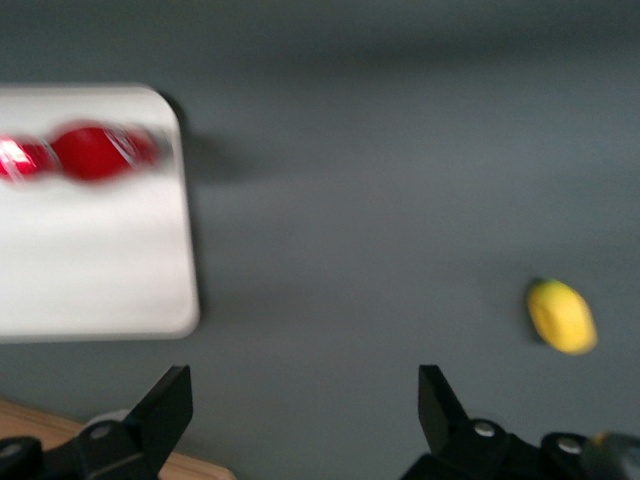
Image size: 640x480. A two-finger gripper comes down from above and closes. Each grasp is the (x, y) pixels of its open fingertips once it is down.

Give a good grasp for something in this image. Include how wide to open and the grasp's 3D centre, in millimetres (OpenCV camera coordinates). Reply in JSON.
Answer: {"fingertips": [[527, 342], [590, 295]], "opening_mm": 89, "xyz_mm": [271, 91, 443]}

